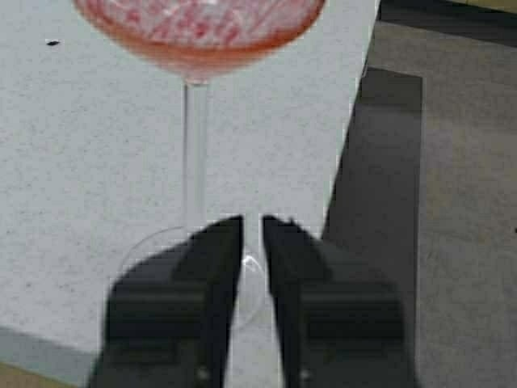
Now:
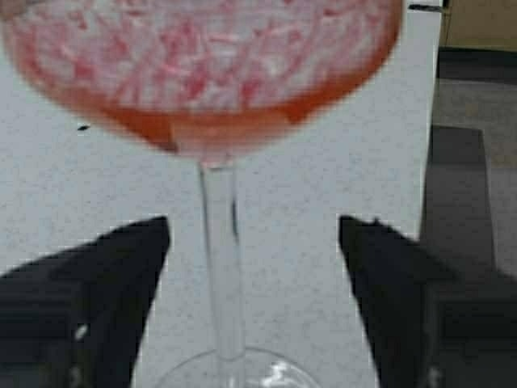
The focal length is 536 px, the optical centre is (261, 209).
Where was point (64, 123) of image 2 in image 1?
[35, 35]
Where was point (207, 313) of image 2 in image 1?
[169, 202]
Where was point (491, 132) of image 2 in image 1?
[430, 79]
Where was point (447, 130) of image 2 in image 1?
[390, 74]
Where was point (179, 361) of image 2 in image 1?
[148, 234]
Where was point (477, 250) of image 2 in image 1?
[404, 190]
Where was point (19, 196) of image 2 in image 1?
[2, 100]
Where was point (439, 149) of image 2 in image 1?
[380, 92]
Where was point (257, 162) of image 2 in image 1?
[212, 87]
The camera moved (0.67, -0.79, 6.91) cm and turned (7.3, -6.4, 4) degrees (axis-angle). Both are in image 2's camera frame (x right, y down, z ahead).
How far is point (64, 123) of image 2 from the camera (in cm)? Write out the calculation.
Match in image 1: (35, 35)
Lens distortion: small
Corrected for the turn = (35, 35) rotated by (-7.3, 6.4, -4) degrees = (100, 126)
Shift in x = 100 - 64 = 36 px
Pixels from centre = 100 - 261 = -161 px
Depth = (focal length · move right - pixels from centre · move ahead) / shift = (536 · 0.67 - (-161) · 6.91) / 36 = (359.12 - (-1112.51)) / 36 = 1471.63 / 36 = 40.9 cm
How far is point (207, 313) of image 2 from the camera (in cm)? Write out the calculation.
Match in image 1: (169, 202)
Lens distortion: small
Corrected for the turn = (169, 202) rotated by (-7.3, 6.4, -4) degrees = (231, 275)
Shift in y = 275 - 313 = -38 px
Pixels from centre = 275 - 209 = 66 px
Depth = (focal length · move down - pixels from centre · move ahead) / shift = (536 · (-0.79) - 66 · 6.91) / (-38) = (-423.44 - 456.06) / (-38) = -879.5 / (-38) = 23.1 cm
